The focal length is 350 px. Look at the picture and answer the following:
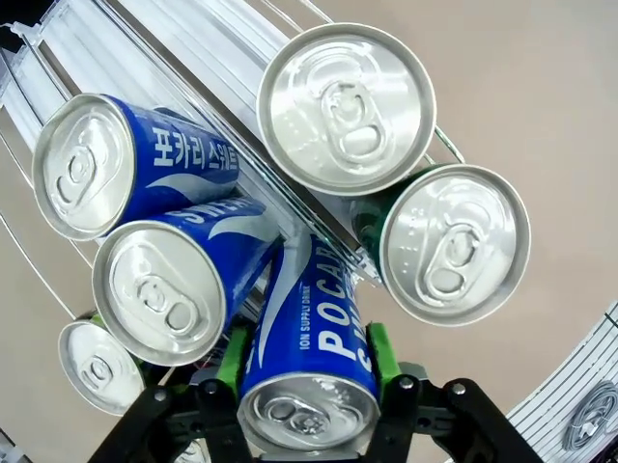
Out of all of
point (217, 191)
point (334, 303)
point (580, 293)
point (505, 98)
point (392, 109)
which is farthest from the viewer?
point (580, 293)

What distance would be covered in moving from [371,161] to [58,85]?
0.944 ft

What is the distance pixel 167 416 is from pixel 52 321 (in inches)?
11.22

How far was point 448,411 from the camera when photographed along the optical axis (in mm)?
94

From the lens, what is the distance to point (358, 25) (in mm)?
90

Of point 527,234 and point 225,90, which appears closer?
point 527,234

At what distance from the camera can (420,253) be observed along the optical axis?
0.10m

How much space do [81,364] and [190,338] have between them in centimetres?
8.2

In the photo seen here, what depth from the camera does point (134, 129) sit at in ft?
0.33

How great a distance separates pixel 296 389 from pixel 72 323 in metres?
0.11

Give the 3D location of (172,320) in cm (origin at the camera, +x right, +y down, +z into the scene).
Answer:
(-4.6, 2.9, 10.8)

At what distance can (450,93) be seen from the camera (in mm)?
224

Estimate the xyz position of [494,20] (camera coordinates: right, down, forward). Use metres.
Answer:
(0.145, -0.169, 0.210)

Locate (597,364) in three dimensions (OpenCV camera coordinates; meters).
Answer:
(0.482, 0.219, 0.412)

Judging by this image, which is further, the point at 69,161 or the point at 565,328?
the point at 565,328

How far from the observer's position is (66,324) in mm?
272

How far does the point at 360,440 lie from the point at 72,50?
337 millimetres

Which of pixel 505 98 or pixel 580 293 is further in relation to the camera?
pixel 580 293

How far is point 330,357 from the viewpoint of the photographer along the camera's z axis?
0.10 m

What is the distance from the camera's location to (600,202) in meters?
0.23

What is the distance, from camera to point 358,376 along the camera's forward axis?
0.10m

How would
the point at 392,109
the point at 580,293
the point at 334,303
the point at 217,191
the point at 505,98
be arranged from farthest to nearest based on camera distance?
the point at 580,293 → the point at 505,98 → the point at 217,191 → the point at 334,303 → the point at 392,109

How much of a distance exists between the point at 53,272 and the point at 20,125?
0.14 meters
